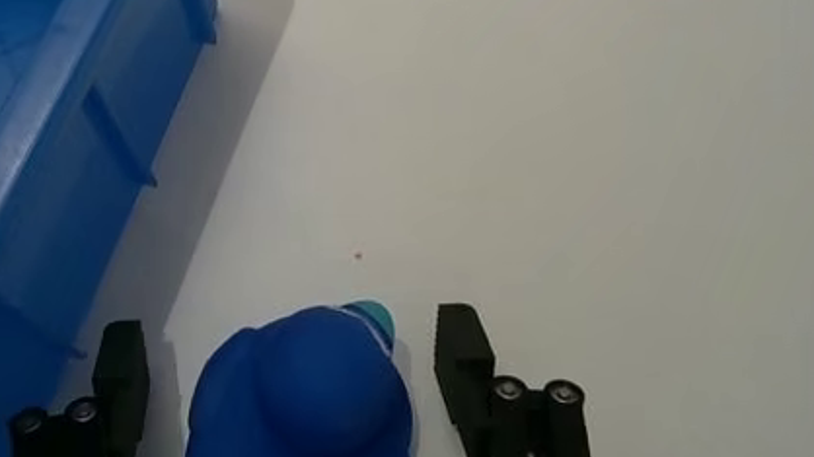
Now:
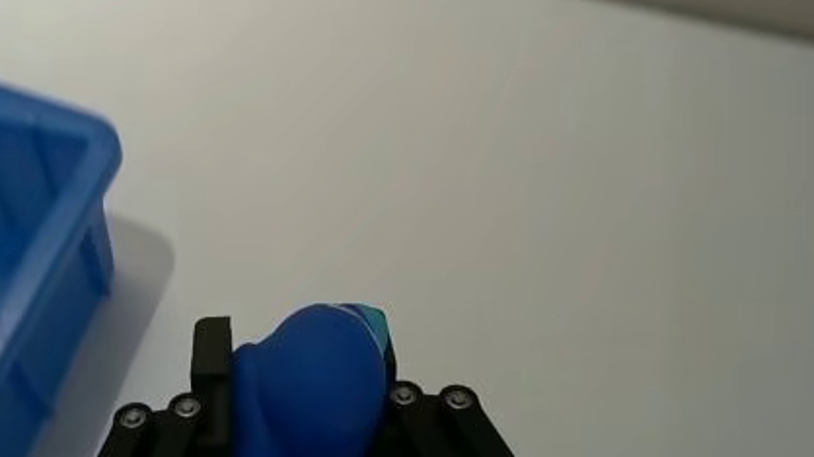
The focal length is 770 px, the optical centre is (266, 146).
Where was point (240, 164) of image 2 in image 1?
out of view
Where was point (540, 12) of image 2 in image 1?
out of view
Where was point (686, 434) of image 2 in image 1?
out of view
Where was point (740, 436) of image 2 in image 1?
out of view
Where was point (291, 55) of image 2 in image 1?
out of view
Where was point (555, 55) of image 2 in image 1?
out of view
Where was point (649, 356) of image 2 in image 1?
out of view
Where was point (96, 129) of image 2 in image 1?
out of view
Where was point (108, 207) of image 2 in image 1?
out of view
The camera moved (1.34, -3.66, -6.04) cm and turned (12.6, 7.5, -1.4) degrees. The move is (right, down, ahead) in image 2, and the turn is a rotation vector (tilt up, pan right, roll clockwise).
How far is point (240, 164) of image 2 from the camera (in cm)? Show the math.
Same point in image 1: out of view, so can't triangulate
Estimated depth ~ 32.3 cm
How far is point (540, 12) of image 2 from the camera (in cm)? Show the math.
Same point in image 1: out of view, so can't triangulate
Estimated depth ~ 39.0 cm
